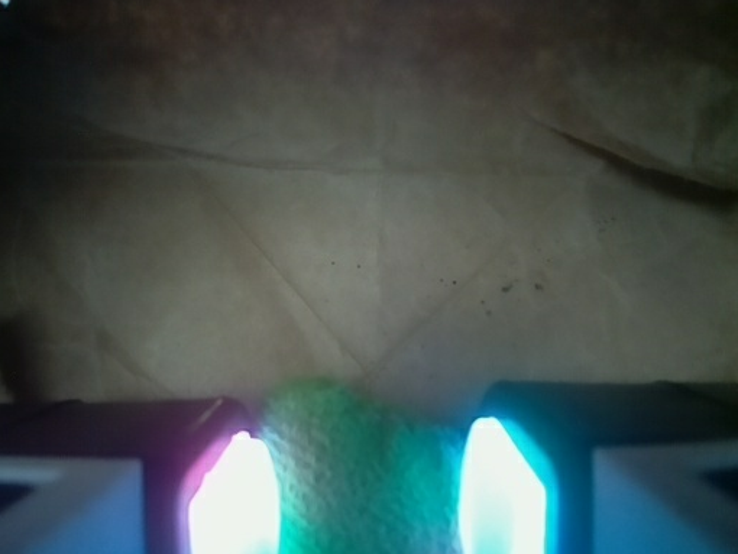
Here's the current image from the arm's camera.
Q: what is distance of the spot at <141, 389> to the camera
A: 7.2 centimetres
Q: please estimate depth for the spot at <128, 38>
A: 7.4 centimetres
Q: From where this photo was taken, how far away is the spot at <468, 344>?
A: 8.3 centimetres
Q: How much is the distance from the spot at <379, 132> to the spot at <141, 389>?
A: 6.1 centimetres
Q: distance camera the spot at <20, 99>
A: 7.3 centimetres
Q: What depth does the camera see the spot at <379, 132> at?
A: 9.0 centimetres
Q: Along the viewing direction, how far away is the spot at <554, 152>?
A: 9.2 centimetres
